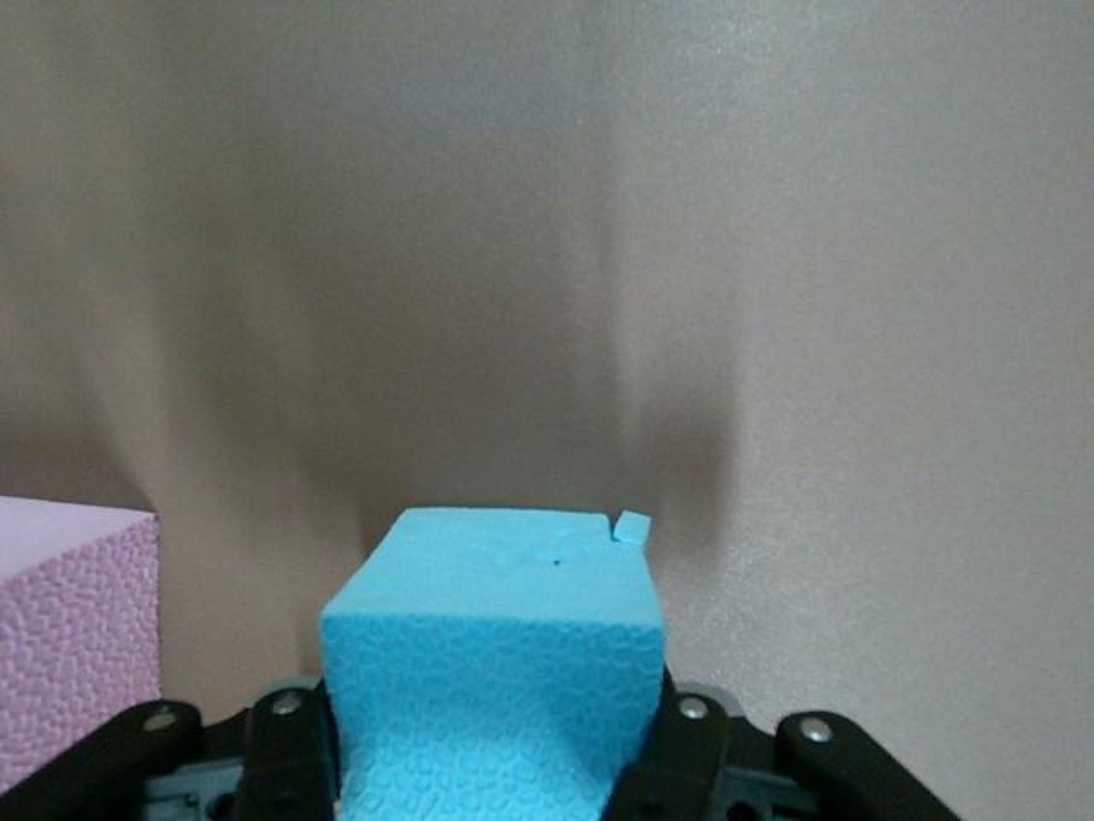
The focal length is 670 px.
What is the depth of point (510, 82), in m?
0.15
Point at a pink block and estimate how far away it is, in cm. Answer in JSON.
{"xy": [77, 565], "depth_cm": 15.2}
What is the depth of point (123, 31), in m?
0.16
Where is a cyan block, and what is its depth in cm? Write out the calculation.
Pixel: (491, 642)
Opposite edges: (325, 664), (662, 664)
Size in pixels = 662 - 325 = 337 px
Real size ≈ 5.5 cm
Depth = focal length * real size / size in pixels = 670 * 5.5 / 337 = 10.9 cm
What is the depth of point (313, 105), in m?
0.16
